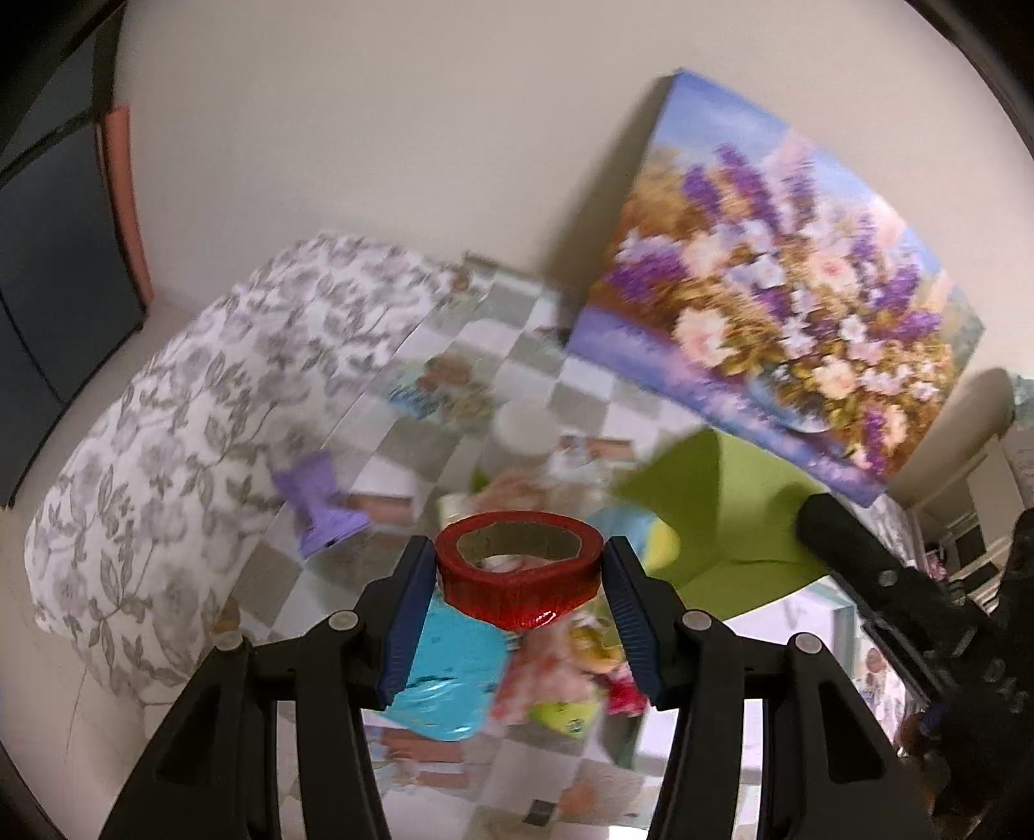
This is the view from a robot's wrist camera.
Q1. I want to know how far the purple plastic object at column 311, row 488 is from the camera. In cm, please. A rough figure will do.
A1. about 28 cm

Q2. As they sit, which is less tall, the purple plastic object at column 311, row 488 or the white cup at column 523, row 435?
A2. the purple plastic object

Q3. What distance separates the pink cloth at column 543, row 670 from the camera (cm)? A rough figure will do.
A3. about 24 cm

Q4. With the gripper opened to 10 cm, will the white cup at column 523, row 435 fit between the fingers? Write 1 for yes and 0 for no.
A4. 1

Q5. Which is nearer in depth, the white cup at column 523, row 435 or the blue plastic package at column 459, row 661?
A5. the blue plastic package

